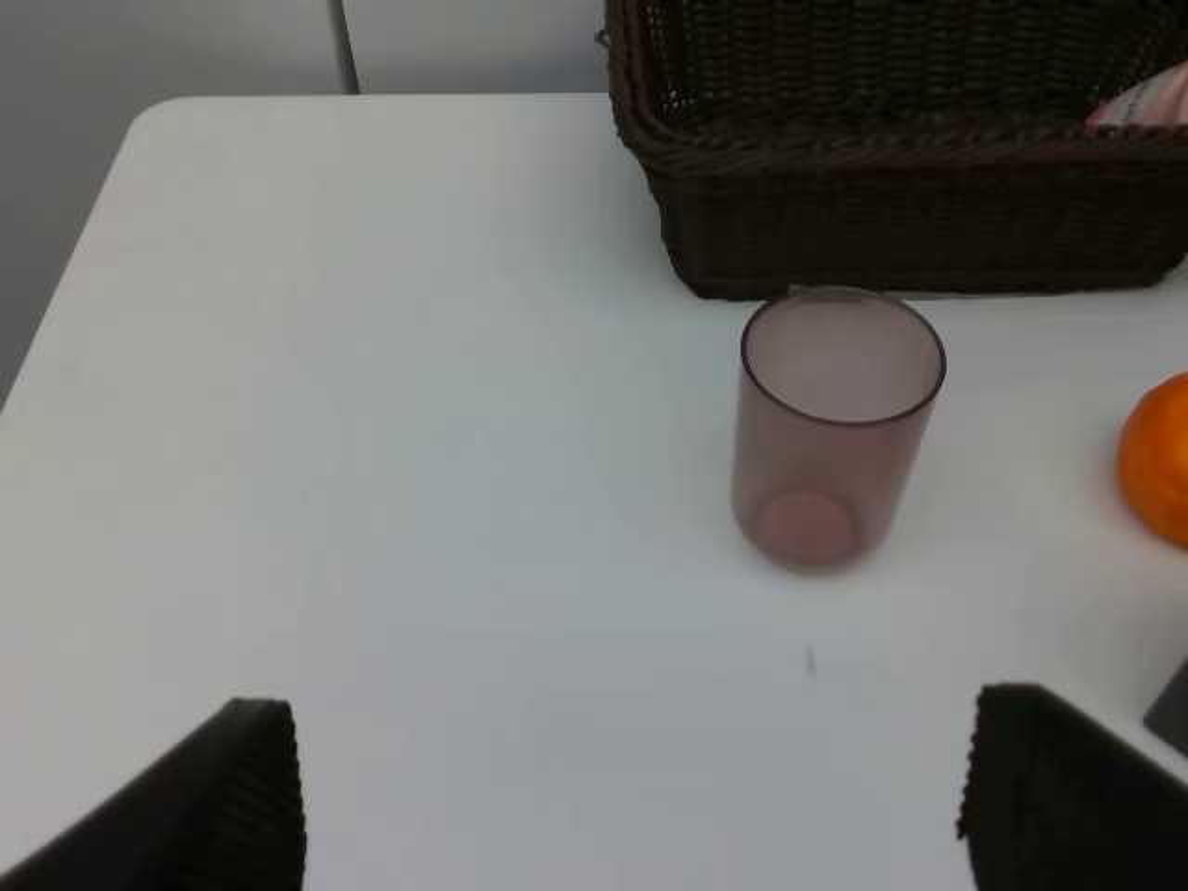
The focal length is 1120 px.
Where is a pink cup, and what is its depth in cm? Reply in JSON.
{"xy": [836, 427], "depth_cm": 36.3}
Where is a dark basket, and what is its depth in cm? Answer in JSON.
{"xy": [891, 223], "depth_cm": 49.2}
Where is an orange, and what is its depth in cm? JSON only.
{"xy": [1161, 455], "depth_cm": 43.0}
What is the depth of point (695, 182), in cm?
46.6
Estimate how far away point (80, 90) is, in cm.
66.9
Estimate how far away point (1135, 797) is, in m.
0.094
